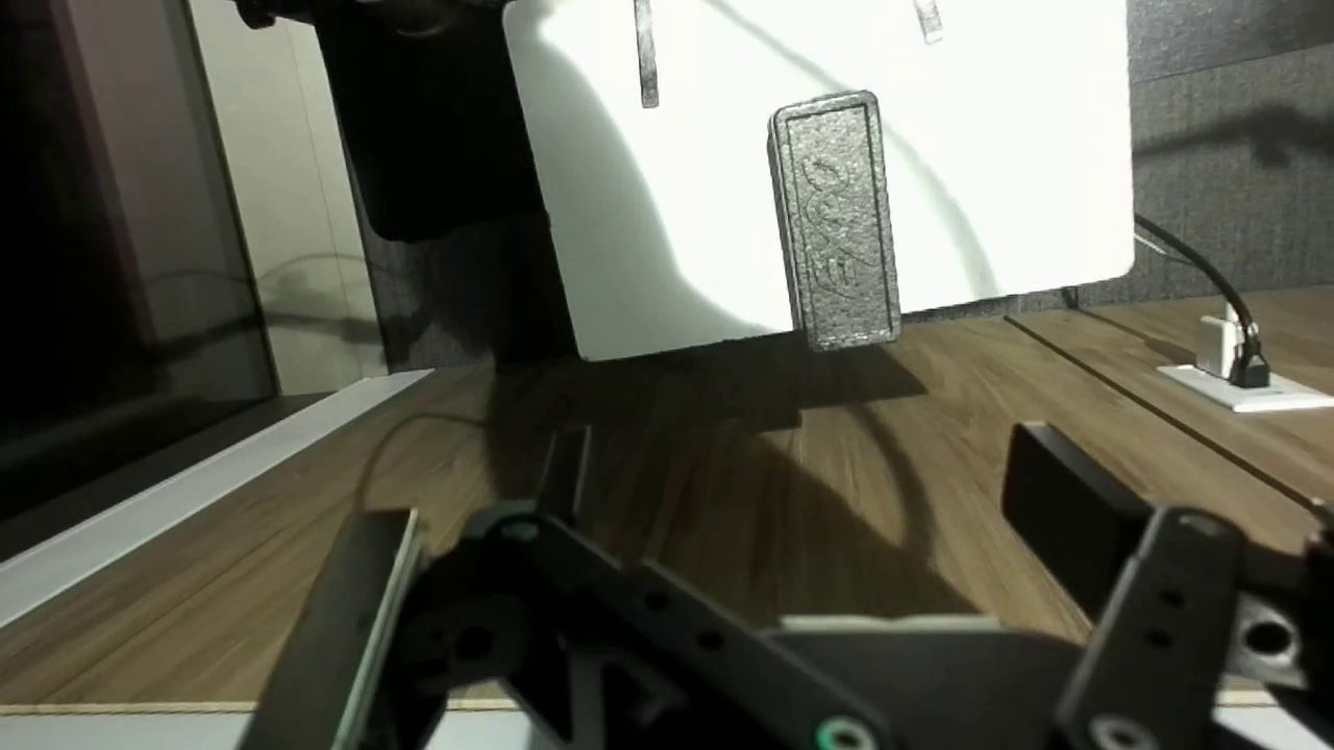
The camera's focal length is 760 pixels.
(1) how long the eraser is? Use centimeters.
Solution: 13
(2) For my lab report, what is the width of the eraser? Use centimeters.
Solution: 6
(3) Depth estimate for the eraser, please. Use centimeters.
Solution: 41
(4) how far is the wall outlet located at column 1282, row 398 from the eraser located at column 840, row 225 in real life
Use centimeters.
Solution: 53
